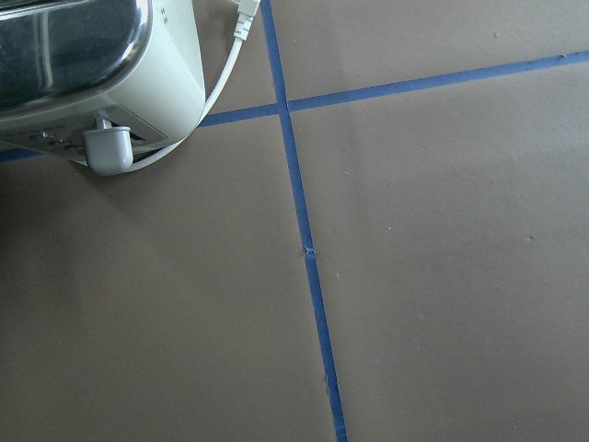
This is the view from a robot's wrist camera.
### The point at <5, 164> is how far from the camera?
382 mm

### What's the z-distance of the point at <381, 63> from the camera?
391 mm

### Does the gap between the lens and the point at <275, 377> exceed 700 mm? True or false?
False

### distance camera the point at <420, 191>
393 mm

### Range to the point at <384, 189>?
392 mm

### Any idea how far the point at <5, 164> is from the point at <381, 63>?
350 mm

